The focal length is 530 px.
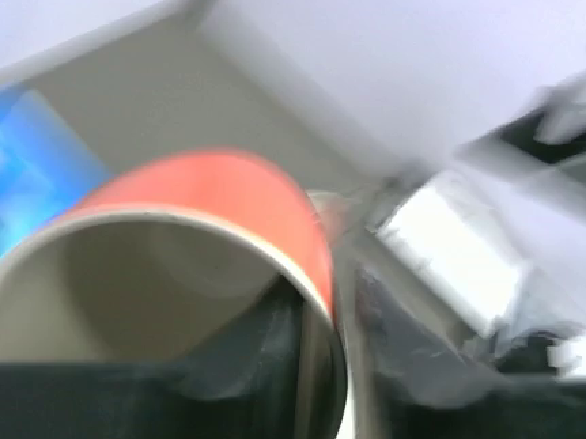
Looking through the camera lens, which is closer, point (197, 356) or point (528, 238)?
point (197, 356)

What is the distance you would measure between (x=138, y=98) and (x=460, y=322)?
0.622 metres

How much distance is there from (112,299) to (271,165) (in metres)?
0.659

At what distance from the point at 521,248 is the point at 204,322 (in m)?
0.911

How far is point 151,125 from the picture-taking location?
0.761 metres

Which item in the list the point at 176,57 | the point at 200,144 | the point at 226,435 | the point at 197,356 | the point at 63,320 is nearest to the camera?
the point at 226,435

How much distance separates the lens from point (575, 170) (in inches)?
17.15

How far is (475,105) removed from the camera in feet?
2.857

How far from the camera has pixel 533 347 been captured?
69.3 centimetres

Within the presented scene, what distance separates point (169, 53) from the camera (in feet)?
2.827

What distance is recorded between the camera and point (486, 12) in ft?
2.559

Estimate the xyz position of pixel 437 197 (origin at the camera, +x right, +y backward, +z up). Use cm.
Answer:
(27.3, -99.2, 4.1)

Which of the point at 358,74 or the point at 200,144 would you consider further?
the point at 358,74

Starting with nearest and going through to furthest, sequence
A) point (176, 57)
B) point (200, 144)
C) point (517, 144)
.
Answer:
point (517, 144) < point (200, 144) < point (176, 57)

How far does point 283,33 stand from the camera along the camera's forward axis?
942 millimetres

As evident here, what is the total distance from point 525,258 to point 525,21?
456 mm

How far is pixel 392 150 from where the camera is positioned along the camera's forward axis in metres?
0.985

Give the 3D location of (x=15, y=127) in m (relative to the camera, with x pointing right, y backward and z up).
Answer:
(-0.327, -0.638, 0.109)

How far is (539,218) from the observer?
0.942 metres

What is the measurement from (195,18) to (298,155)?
1.044 ft

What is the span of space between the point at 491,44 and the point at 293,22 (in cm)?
34.0

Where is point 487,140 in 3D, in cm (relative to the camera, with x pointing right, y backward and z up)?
(18.4, -49.2, 7.5)

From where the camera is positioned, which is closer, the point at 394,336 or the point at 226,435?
the point at 226,435
